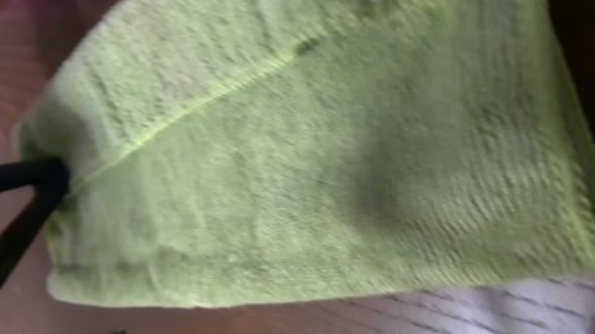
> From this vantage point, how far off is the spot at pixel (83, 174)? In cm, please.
25.7 cm.
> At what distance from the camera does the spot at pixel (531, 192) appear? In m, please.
0.089 m.
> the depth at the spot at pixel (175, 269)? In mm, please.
197 mm.
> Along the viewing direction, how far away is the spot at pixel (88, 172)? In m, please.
0.252 m.
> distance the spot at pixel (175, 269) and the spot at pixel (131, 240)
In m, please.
0.041 m.
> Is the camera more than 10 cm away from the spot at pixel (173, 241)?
Yep.
